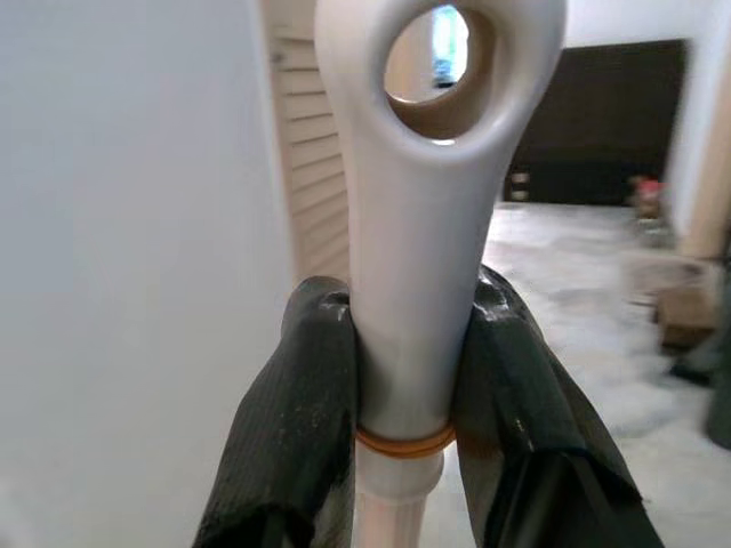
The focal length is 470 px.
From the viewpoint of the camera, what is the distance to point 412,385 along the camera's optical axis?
0.080 m

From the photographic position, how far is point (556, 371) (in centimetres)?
6.6

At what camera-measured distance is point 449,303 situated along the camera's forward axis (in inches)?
2.83

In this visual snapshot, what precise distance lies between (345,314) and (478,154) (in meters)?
0.034

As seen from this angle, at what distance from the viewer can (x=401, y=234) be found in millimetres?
65

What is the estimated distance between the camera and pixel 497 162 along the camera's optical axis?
0.203 ft

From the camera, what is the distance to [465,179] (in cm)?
6.1

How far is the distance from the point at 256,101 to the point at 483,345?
2.843ft

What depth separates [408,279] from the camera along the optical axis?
69mm

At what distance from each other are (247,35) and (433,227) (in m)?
0.886

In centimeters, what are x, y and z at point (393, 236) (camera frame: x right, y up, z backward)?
(0.3, 0.5, -6.5)

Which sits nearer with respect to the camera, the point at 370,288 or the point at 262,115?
the point at 370,288

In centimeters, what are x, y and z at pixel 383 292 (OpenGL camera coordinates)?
(0.2, -0.3, -7.1)

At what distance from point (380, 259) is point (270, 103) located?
881 millimetres

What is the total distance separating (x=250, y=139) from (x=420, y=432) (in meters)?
0.833

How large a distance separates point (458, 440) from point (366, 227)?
0.135 feet

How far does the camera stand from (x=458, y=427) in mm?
80

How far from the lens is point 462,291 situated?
72 mm

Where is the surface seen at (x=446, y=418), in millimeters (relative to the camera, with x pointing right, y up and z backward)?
(14, -27, -87)
